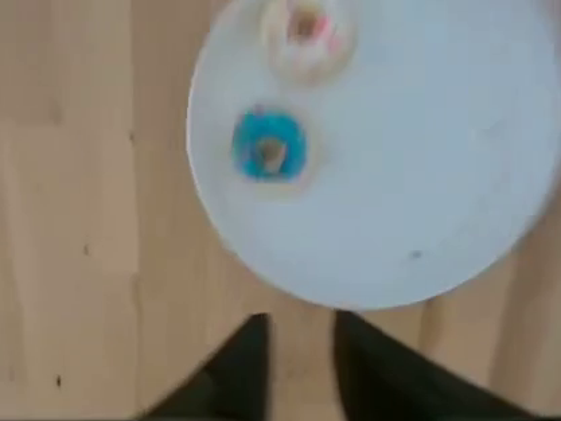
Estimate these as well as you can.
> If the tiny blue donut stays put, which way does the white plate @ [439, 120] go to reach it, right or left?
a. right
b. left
b
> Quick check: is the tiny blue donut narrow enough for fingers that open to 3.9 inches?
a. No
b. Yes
b
